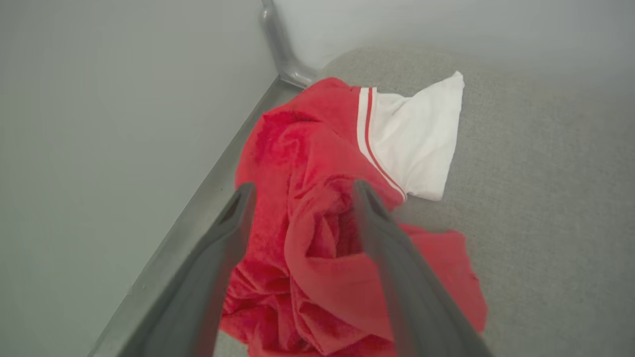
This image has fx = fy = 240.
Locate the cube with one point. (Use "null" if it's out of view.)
null

which one closer to camera, the spot at (389, 86) or the spot at (143, 78)?
The spot at (389, 86)

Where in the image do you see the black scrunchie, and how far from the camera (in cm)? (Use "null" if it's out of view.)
null

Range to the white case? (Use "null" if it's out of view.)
null

If you measured straight from the spot at (507, 238) to the white sleeve at (416, 134) with a ruler, what would you get? (Use "null" if it's out of view.)
11.4 cm

